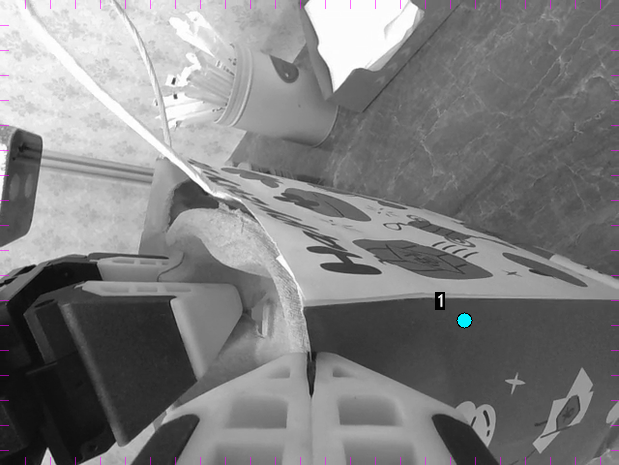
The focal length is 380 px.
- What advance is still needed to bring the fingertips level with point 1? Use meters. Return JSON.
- {"value_m": 0.024}
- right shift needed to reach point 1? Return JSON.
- {"value": true}
